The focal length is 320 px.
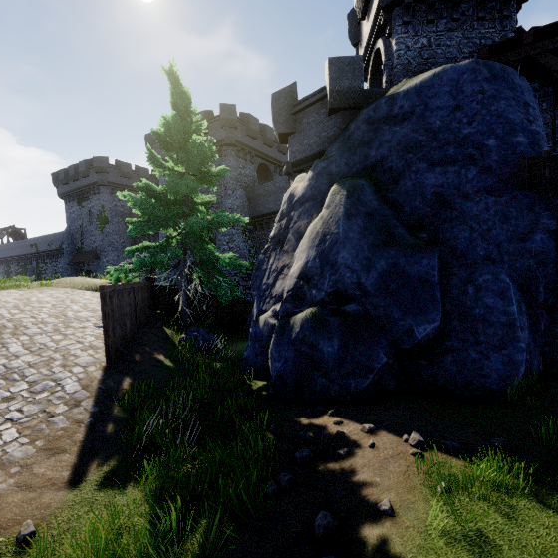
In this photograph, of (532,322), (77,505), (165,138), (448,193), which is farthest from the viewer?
(165,138)

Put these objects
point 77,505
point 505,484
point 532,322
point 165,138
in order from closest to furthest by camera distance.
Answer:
1. point 505,484
2. point 77,505
3. point 532,322
4. point 165,138

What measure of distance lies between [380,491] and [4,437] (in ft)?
20.2

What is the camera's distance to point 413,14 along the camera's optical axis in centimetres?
1324

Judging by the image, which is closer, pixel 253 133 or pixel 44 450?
pixel 44 450

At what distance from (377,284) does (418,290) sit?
1017mm

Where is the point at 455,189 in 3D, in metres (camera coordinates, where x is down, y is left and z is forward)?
(-2.49, -4.99, 8.84)

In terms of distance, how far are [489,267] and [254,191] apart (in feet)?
79.6

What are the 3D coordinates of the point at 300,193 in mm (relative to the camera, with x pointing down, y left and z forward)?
(-3200, -848, 12204)

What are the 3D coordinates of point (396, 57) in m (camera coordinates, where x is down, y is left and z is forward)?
(-9.14, -4.88, 13.40)

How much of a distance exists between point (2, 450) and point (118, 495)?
224cm

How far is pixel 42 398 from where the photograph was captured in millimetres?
6548

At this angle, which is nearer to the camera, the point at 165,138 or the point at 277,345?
the point at 277,345

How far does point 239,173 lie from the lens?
29.6 metres

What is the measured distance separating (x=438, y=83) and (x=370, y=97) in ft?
10.9

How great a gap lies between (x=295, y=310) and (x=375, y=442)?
4319mm

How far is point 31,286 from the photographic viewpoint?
56.2ft

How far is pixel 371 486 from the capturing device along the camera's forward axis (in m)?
4.35

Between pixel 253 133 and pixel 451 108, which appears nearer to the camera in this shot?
pixel 451 108

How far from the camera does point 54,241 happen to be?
173 feet

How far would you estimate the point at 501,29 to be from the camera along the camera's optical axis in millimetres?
13021

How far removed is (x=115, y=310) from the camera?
343 inches

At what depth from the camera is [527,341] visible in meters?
7.29
